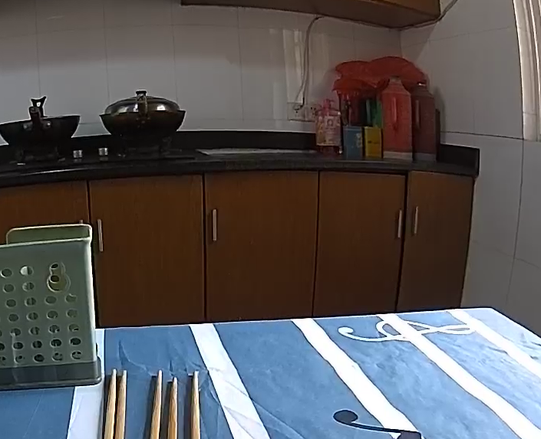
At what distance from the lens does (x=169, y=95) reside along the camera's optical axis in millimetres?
2097

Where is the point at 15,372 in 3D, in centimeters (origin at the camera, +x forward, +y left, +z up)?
(38.5, 24.0, -14.2)

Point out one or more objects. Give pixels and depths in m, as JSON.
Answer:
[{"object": "green holder", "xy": [23, 308], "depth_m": 0.377}]

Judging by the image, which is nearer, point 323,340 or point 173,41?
point 323,340

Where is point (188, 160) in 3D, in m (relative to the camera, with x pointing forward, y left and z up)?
(1.658, 0.281, 0.211)

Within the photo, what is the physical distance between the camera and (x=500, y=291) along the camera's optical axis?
1835 millimetres

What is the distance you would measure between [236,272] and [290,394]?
1.286 metres

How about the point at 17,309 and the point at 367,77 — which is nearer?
the point at 17,309

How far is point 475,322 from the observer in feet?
2.168

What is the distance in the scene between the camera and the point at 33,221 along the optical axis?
1.443 m

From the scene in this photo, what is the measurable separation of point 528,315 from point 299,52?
5.072 feet

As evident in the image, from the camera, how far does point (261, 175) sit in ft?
5.500

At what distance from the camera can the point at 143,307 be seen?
1.618m

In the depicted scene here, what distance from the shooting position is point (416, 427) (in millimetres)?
384

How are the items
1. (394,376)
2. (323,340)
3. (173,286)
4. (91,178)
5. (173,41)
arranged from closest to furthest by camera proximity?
(394,376)
(323,340)
(91,178)
(173,286)
(173,41)

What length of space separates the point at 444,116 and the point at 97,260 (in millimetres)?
1711

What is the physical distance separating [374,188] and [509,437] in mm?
1494

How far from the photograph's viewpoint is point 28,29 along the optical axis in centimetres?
184.2
